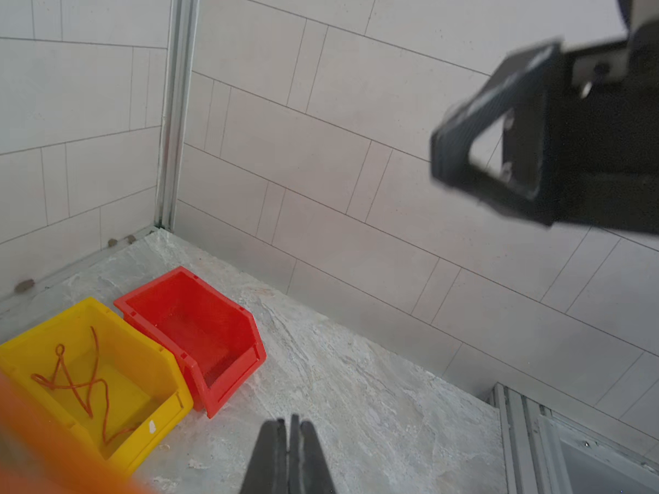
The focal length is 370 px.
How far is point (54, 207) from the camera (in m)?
0.558
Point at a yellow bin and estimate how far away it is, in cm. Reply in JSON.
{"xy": [141, 382], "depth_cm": 44.7}
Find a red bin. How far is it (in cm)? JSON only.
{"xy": [177, 310], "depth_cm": 55.3}
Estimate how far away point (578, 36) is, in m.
0.450
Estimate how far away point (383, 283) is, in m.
0.657
